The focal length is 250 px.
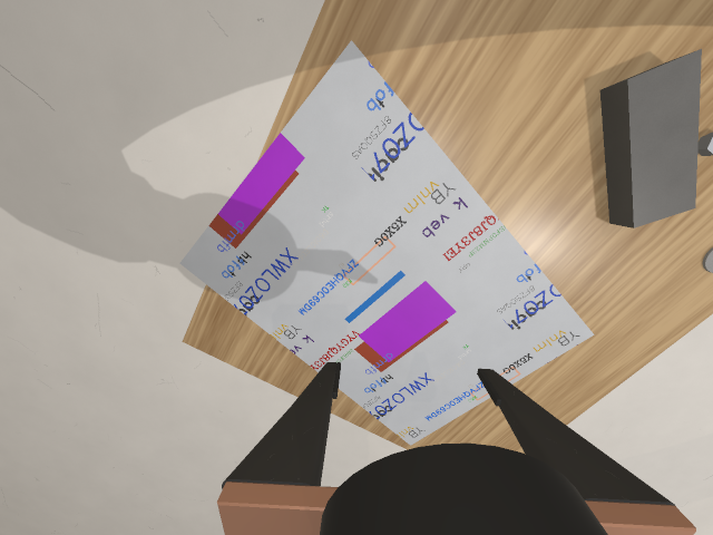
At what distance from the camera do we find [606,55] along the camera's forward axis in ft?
0.50

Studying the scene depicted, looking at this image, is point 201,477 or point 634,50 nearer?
point 634,50

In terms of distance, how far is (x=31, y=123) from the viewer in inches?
7.09

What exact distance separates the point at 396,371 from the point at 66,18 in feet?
1.15

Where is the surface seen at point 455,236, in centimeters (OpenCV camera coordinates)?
(7.7, -2.4, 19.3)

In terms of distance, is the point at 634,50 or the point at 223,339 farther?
the point at 223,339

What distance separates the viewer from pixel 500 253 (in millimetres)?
196

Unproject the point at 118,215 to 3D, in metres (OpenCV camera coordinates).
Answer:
(-0.192, -0.042, 0.201)

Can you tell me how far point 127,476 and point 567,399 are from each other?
524mm

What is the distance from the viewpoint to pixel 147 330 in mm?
238

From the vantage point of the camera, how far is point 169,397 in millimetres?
267

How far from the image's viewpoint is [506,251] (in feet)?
0.64

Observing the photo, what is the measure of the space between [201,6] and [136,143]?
10.0 cm

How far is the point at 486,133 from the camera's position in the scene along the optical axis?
16.9 centimetres

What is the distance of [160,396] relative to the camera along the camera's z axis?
26.7 centimetres

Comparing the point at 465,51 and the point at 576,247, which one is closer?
the point at 465,51

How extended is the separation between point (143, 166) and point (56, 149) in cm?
6.5

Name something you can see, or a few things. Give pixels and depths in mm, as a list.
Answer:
- block (652, 142): 150 mm
